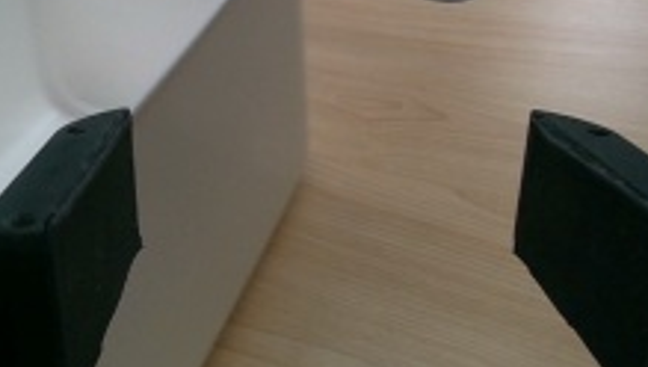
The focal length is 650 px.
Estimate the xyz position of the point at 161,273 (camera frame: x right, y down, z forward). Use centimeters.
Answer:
(-5.0, 2.8, 19.8)

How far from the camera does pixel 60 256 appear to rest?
2.67 inches

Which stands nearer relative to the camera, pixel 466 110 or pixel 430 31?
pixel 466 110

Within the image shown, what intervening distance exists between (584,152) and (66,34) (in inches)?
12.43

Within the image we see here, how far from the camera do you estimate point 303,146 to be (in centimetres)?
31.4

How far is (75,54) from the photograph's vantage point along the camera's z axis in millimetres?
346

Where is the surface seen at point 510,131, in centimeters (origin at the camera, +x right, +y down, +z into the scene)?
(9.7, -2.8, 34.6)

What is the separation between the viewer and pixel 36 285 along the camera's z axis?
0.067 m

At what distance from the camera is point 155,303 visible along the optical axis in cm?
20.1

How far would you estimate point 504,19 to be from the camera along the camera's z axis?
411mm

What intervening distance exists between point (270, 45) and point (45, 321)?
0.174m

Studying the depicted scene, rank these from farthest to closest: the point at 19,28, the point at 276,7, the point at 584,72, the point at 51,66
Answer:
the point at 584,72
the point at 51,66
the point at 19,28
the point at 276,7

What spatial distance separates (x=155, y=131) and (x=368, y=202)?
169mm

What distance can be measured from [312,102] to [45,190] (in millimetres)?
301

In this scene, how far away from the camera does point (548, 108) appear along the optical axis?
357 millimetres

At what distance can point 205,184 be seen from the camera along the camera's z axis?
0.690 ft

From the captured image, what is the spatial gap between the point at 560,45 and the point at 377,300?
0.678ft

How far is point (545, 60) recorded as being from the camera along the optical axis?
0.383m

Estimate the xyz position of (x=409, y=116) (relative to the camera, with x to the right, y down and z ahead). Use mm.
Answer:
(47, -37, 357)

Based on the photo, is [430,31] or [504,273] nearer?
[504,273]

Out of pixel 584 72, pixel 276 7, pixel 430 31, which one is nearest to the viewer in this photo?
pixel 276 7

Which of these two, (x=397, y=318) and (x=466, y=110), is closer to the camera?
(x=397, y=318)

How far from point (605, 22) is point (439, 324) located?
9.40 inches
